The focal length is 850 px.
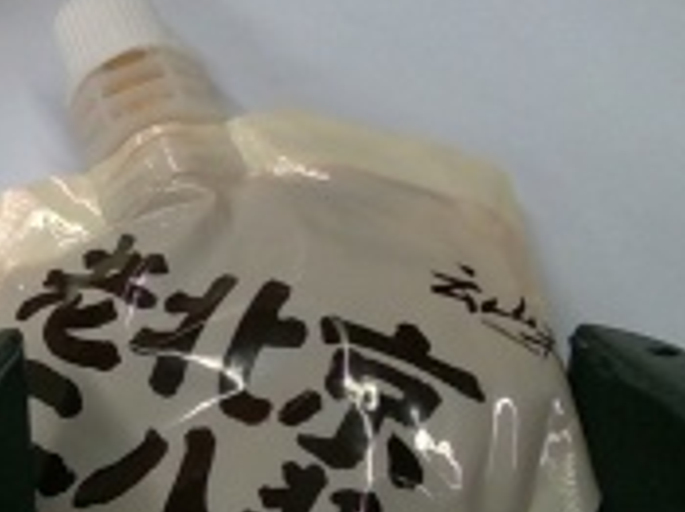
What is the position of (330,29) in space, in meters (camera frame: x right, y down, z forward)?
(-0.003, -0.038, 0.148)

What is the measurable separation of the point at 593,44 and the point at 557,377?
66mm

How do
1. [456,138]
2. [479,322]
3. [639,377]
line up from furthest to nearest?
[456,138] → [479,322] → [639,377]

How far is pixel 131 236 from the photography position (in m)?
0.110

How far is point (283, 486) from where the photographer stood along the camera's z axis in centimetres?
8.9

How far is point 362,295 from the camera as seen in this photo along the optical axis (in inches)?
4.10

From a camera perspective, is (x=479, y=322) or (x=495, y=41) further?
(x=495, y=41)

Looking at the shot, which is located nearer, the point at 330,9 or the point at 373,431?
the point at 373,431

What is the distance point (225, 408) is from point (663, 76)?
0.091m

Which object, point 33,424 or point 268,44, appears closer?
point 33,424

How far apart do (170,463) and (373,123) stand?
6.8cm

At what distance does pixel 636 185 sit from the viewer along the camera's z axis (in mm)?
132

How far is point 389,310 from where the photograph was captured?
0.337ft

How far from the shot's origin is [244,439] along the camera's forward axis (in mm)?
91

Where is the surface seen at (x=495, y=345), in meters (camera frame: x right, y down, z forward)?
(0.017, 0.011, 0.102)

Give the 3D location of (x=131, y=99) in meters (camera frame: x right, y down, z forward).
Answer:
(-0.030, -0.022, 0.120)

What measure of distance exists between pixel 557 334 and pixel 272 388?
0.142 ft

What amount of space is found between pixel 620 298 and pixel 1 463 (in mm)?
85

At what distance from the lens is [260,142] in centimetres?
12.3

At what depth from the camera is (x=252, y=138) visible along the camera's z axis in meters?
0.123

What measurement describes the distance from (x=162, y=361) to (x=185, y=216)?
0.93 inches

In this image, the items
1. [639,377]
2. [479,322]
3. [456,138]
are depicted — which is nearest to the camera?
[639,377]

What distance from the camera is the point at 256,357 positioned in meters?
0.097
